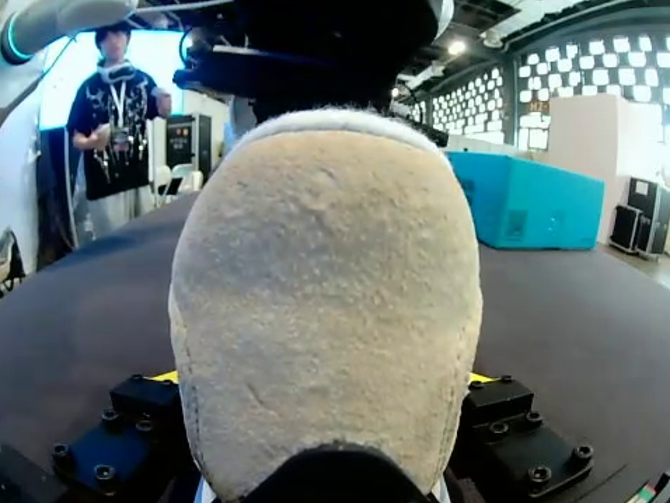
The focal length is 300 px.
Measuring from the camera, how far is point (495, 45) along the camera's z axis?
14.735 feet

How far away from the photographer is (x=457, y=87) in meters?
6.154

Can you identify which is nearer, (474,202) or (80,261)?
(80,261)

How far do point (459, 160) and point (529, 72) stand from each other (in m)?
6.643

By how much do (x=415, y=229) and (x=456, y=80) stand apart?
26.568 ft

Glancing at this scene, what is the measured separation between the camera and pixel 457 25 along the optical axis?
14.752 feet

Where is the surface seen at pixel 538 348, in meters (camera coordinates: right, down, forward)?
(0.153, 0.071, 0.173)

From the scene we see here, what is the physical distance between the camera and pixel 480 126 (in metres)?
5.830

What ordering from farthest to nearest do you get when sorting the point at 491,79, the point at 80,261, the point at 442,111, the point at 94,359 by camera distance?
the point at 442,111, the point at 491,79, the point at 80,261, the point at 94,359

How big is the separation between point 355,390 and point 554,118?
6.572 m

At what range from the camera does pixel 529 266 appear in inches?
13.09

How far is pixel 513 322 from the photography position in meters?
0.209

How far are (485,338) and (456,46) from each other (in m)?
7.226

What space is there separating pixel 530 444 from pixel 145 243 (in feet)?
1.480

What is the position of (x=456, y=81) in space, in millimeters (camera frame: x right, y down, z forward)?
(3111, -4296, 6146)

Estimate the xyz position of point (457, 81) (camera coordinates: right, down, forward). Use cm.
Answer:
(312.7, -426.9, 609.6)

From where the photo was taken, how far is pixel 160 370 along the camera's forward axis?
0.466ft

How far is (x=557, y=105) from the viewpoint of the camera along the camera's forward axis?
13.293 feet

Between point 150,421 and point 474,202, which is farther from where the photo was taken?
point 474,202

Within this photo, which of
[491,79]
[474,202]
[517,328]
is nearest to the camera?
[517,328]

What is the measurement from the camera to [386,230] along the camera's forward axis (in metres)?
0.051

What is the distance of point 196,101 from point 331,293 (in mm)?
5793

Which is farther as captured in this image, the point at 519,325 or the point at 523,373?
the point at 519,325
